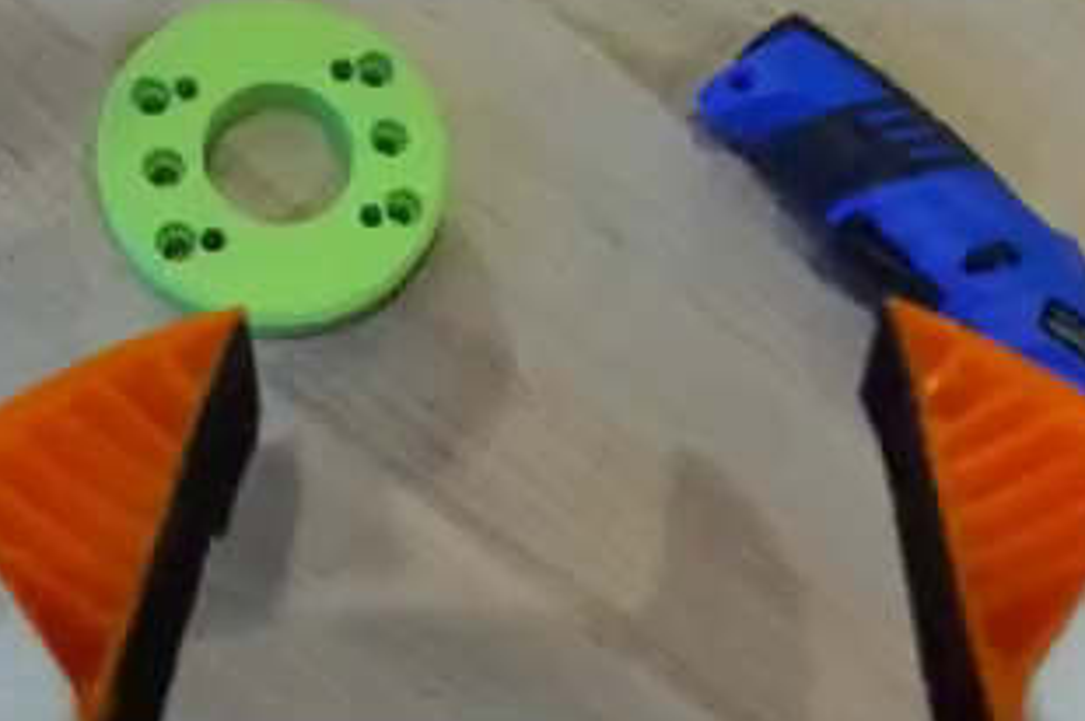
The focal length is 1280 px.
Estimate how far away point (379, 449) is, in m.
0.334
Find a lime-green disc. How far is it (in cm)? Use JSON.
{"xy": [257, 54], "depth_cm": 33.1}
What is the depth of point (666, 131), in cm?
37.9
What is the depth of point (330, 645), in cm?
31.9
